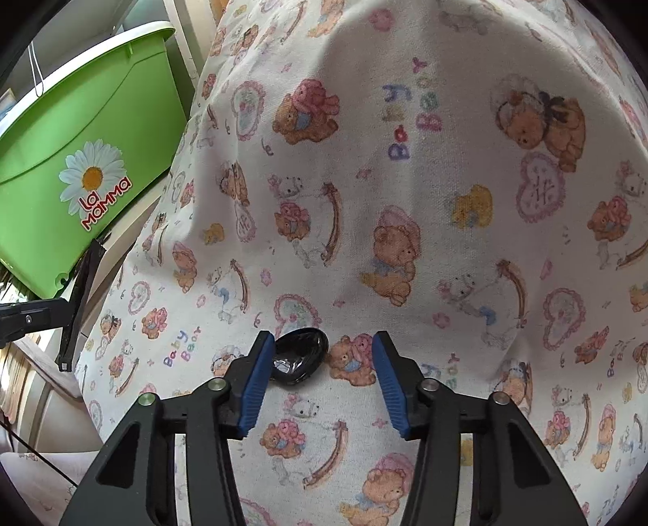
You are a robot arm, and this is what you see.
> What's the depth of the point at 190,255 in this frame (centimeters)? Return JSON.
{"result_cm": 17.7}
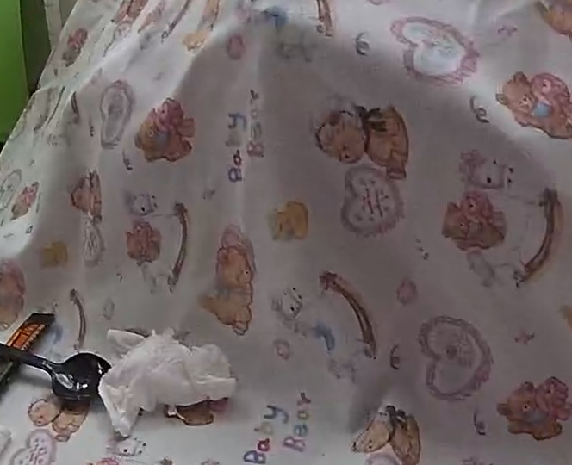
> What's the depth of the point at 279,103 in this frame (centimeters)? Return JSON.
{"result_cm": 20.8}
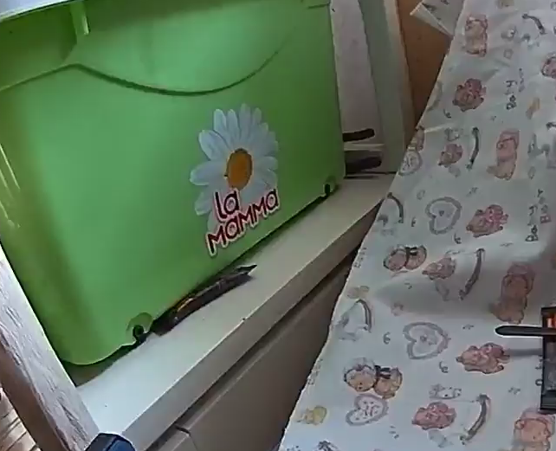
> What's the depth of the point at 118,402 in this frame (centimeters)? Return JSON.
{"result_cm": 33.9}
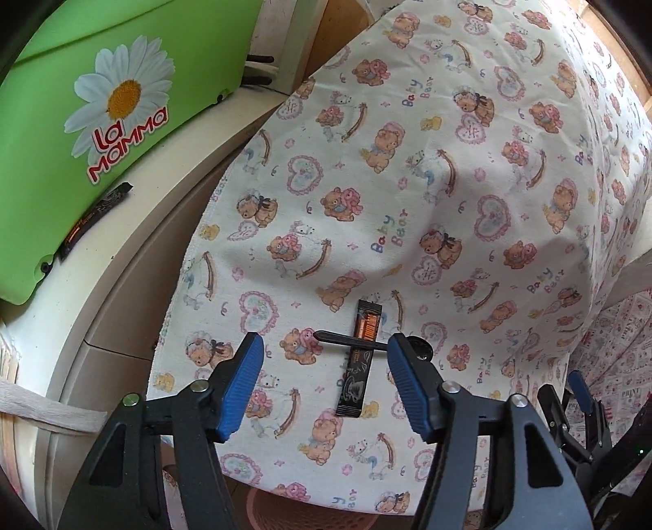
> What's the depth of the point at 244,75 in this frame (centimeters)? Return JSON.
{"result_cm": 27.8}
